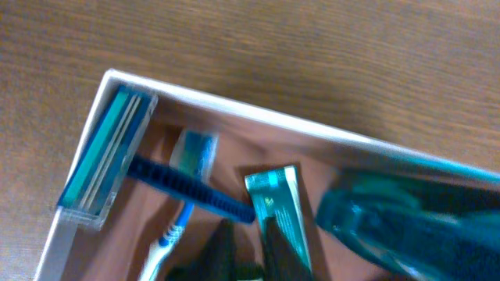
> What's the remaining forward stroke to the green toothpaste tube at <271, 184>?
6.3cm ahead.
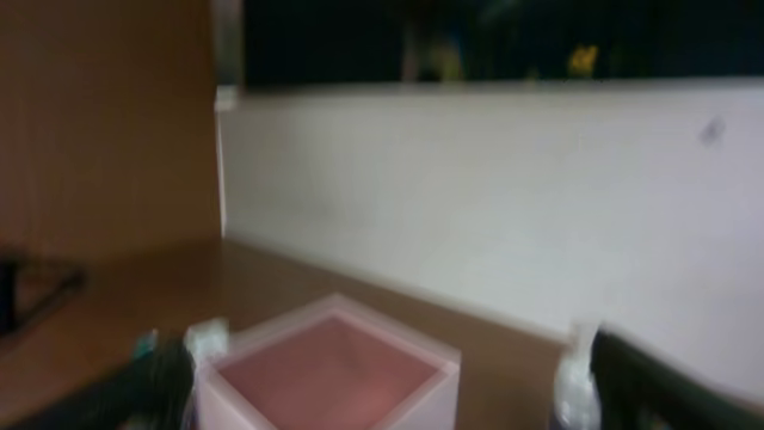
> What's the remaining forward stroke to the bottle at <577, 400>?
15.2cm ahead.
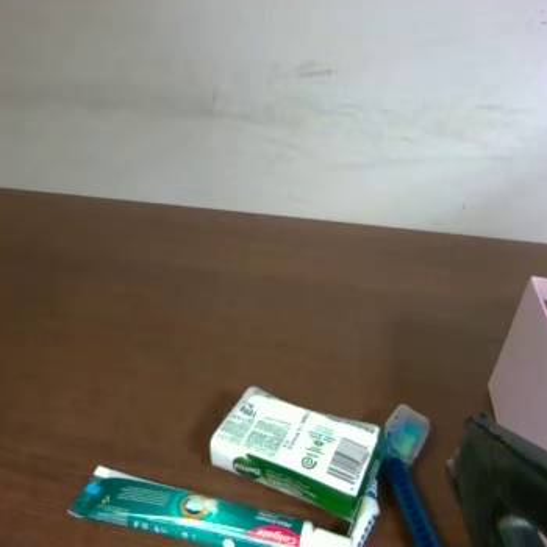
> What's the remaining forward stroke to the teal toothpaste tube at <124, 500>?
11.5cm ahead.
